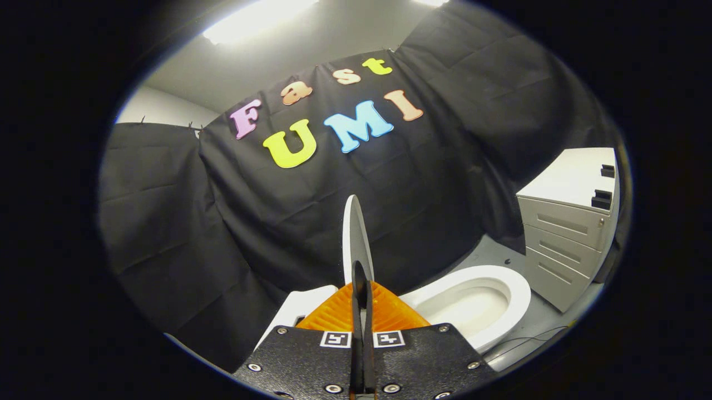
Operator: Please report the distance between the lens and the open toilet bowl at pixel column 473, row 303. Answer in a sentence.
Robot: That's 0.389 metres.
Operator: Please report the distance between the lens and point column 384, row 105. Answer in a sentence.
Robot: That's 1.040 metres.
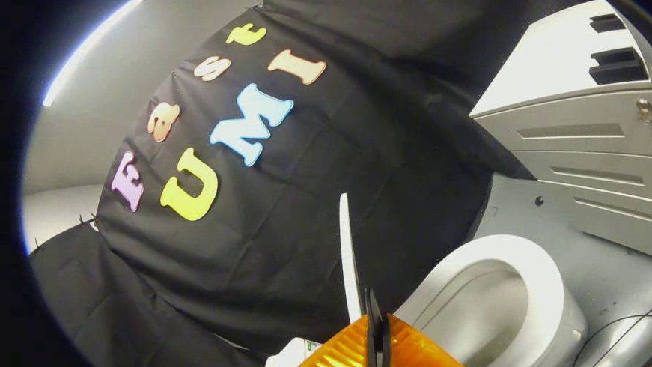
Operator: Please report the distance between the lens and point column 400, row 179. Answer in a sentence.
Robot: That's 1.018 metres.
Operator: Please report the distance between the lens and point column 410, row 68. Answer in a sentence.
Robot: That's 0.955 metres.
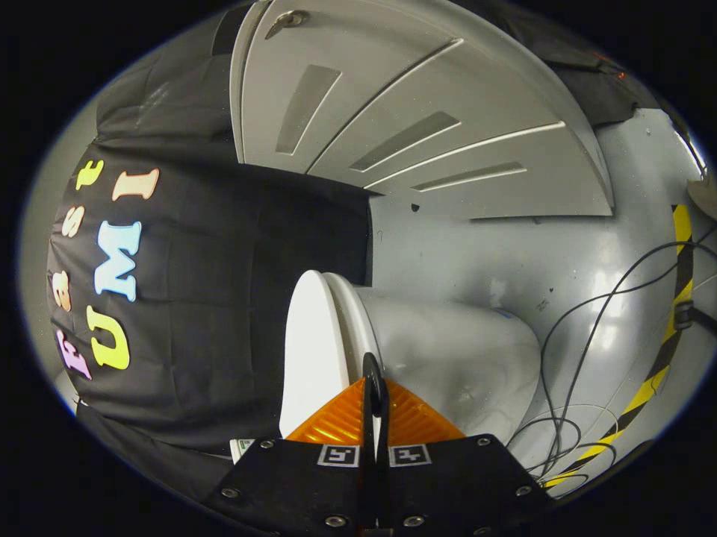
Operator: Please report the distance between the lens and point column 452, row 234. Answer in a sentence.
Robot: That's 0.582 metres.
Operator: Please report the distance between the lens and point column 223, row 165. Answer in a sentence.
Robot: That's 0.872 metres.
